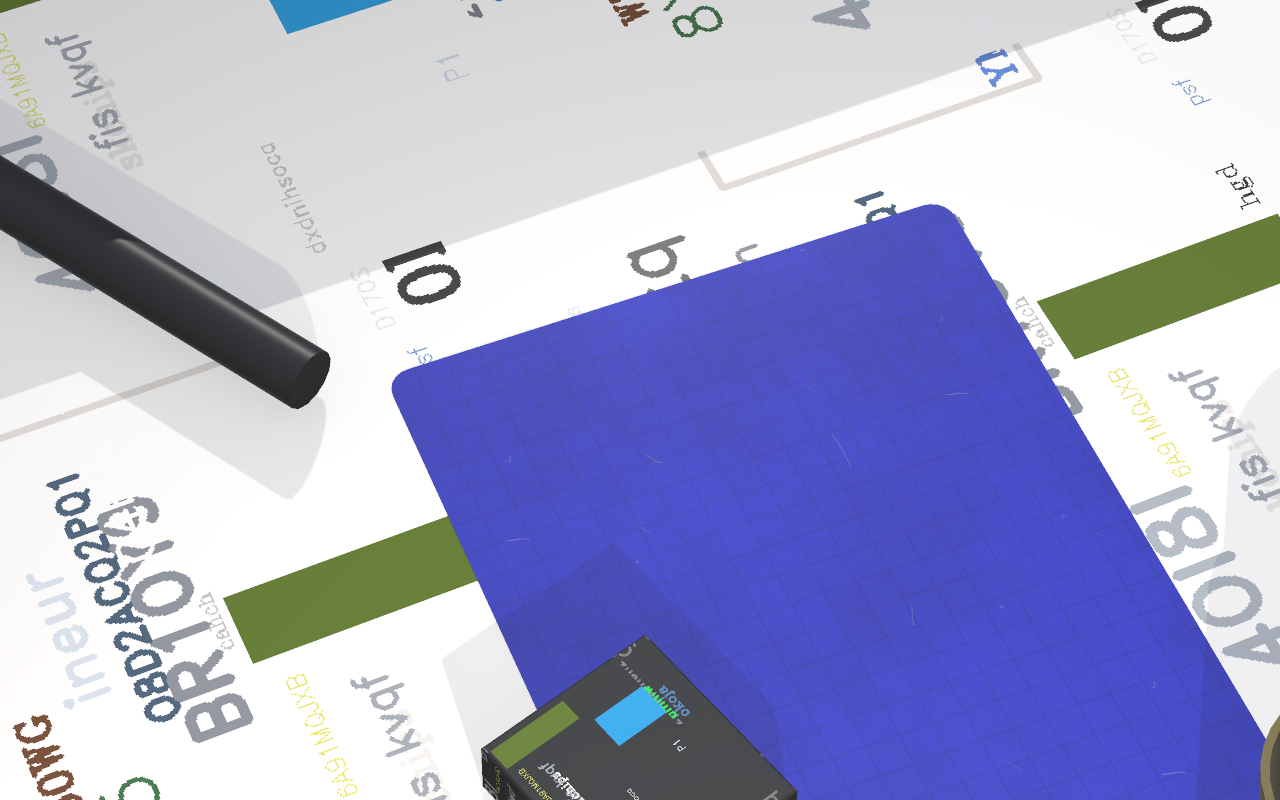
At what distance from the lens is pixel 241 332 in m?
1.330

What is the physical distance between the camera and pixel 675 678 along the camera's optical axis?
4.066 feet

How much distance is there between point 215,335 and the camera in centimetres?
133.3

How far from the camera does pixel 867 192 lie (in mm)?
1406

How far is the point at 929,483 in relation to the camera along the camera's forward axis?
1323 mm

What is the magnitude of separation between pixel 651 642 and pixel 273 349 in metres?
0.192

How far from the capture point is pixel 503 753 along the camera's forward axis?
1220 mm

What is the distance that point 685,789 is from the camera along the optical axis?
1.213 m

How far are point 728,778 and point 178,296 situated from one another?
11.56 inches

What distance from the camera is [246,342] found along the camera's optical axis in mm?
1328

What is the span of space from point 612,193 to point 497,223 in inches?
1.89

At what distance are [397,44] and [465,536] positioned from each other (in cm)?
24.5

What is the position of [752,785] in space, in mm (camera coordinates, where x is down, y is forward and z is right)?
(132, 1214, 39)

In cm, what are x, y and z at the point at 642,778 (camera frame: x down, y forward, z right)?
(13.0, 121.5, 0.1)

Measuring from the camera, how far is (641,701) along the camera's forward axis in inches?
48.56

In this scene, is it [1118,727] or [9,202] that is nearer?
[1118,727]

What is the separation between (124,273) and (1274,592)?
0.448 m

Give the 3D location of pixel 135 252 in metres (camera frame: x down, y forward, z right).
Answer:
(-0.056, 1.351, -0.193)

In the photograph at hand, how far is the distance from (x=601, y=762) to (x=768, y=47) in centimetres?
36.2

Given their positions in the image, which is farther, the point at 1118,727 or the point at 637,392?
the point at 637,392
